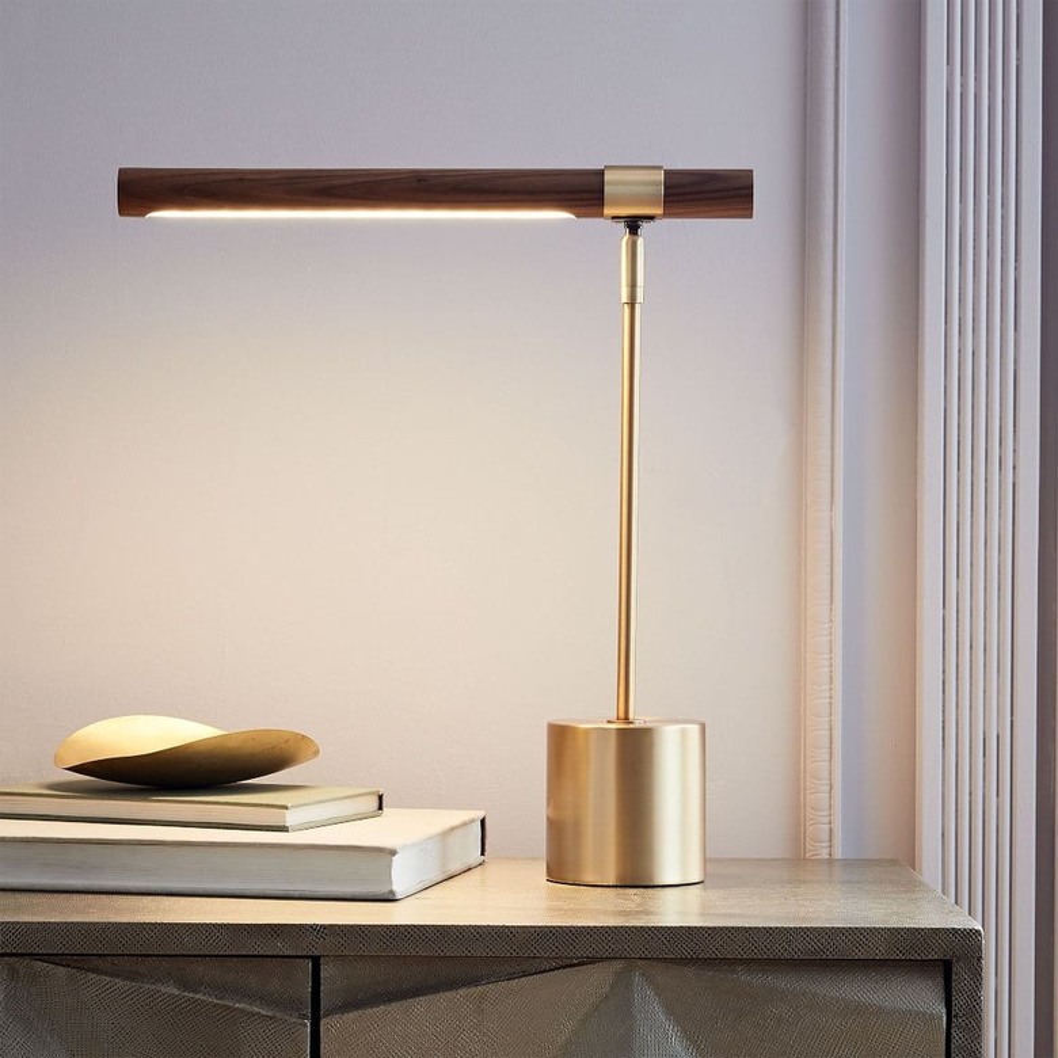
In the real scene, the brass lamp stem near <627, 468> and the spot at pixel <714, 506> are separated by 0.19 m, point to point.
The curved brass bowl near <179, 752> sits 1.39 m from the camera.
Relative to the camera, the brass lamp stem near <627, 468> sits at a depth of 1.42 m.
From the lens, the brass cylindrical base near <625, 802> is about 1.37 m away.
